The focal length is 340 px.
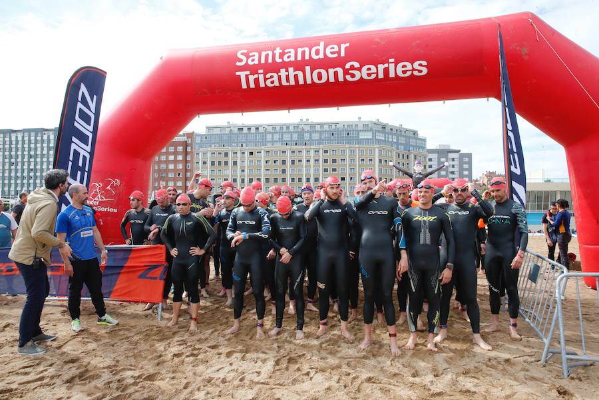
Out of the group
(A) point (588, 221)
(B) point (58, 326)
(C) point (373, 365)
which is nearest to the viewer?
(C) point (373, 365)

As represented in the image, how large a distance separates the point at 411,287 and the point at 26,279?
4.91m

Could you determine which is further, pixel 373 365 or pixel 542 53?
pixel 542 53

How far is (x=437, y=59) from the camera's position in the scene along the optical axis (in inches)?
252

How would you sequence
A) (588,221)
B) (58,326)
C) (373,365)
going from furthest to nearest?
1. (588,221)
2. (58,326)
3. (373,365)

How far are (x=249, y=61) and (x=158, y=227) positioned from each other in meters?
3.77

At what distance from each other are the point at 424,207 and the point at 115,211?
6.25 meters

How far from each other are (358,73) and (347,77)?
0.23 m

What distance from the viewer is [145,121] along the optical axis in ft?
24.4

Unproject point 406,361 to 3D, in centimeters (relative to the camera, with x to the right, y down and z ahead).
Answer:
(129, 193, 413)

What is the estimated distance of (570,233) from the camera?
841 cm

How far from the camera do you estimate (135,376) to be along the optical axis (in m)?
3.77

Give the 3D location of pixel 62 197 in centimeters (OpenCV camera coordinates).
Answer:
(-422, -5, 616)

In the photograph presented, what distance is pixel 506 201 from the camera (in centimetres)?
515

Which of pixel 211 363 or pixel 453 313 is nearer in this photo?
pixel 211 363

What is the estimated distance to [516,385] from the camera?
355cm

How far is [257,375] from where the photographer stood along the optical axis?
3818mm

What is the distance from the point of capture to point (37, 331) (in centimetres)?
459

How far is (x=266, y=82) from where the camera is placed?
712 cm

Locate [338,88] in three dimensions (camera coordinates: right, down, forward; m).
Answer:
(0.79, -2.27, 7.03)

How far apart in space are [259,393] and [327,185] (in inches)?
107

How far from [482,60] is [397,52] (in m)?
1.51

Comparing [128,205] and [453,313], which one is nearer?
[453,313]
